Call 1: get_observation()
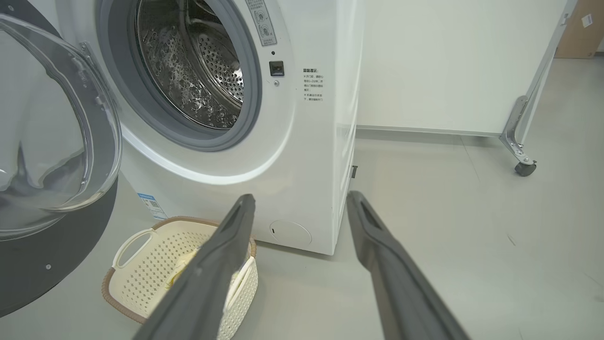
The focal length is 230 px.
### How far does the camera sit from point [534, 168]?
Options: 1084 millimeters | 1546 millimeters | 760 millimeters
760 millimeters

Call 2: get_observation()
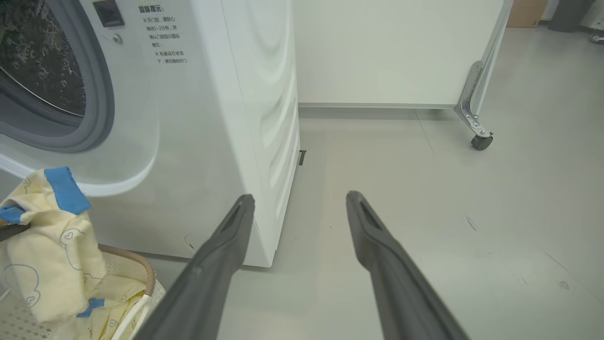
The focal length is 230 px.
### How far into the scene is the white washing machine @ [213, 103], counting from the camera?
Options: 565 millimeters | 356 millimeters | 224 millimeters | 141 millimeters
224 millimeters

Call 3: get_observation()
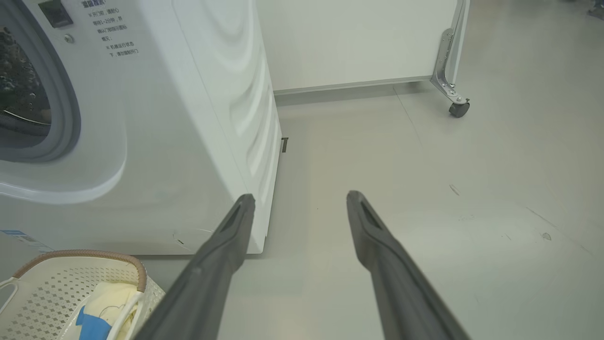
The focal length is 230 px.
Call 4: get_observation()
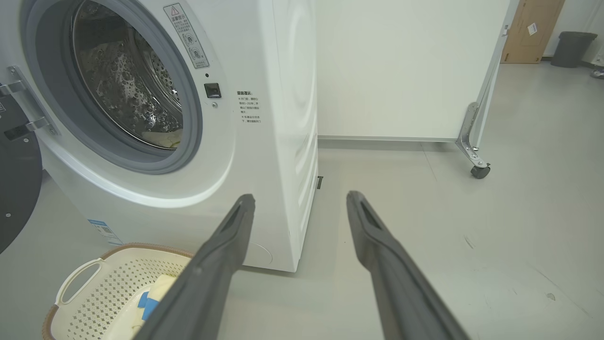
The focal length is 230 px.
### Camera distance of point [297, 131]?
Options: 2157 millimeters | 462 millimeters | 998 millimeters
462 millimeters

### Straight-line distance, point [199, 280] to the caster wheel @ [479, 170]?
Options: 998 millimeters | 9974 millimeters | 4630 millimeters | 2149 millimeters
998 millimeters

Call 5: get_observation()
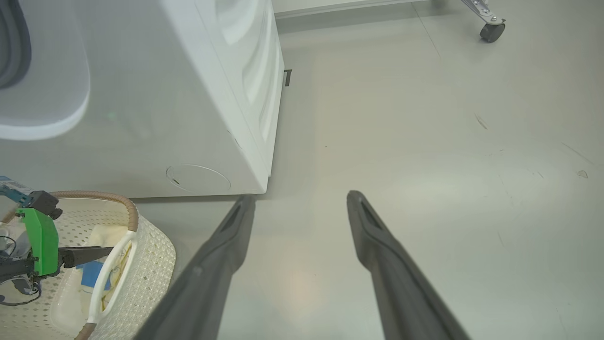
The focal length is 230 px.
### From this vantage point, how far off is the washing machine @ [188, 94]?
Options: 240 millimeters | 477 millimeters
240 millimeters

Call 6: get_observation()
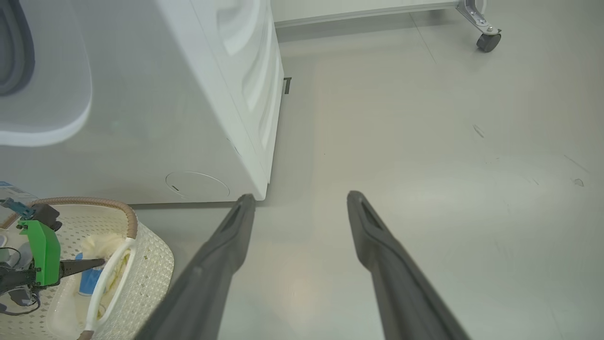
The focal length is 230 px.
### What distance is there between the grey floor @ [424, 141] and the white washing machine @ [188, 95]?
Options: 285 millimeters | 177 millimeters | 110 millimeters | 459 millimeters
459 millimeters

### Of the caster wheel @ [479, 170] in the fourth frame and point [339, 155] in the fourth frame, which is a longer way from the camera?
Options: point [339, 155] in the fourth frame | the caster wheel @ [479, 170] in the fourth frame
point [339, 155] in the fourth frame

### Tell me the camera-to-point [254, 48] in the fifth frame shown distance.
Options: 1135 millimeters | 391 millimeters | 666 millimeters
391 millimeters

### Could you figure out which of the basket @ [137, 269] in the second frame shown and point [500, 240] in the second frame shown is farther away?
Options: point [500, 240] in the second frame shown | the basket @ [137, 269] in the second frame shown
point [500, 240] in the second frame shown

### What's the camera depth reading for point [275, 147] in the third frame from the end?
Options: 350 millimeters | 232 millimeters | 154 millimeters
350 millimeters

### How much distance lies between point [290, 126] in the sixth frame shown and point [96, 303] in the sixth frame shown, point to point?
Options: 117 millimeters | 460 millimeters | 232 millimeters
460 millimeters

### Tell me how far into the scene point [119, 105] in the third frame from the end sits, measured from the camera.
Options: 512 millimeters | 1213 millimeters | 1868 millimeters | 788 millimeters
512 millimeters

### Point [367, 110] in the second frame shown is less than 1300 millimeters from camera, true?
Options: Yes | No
Yes

